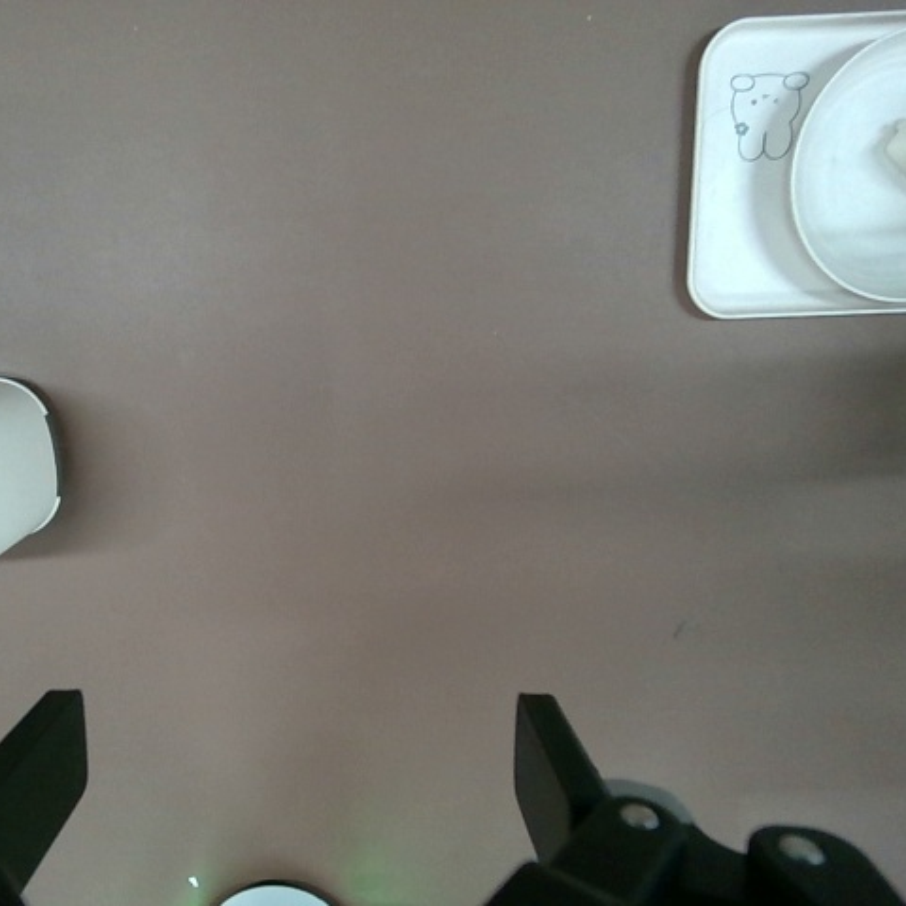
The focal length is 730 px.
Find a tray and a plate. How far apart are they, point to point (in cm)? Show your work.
Tray: pixel (752, 268), depth ≈ 58.6 cm
Plate: pixel (871, 227), depth ≈ 58.1 cm
Gap in the image plane ≈ 9.8 cm
Depth gap = 58.6 - 58.1 = 0.5 cm
Straight-line distance = sqrt(gap in the image plane^2 + depth gap^2) = sqrt(9.8^2 + 0.5^2) = 9.8 cm
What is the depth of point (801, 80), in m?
0.556
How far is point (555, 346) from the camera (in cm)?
60.3
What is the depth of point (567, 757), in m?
0.122
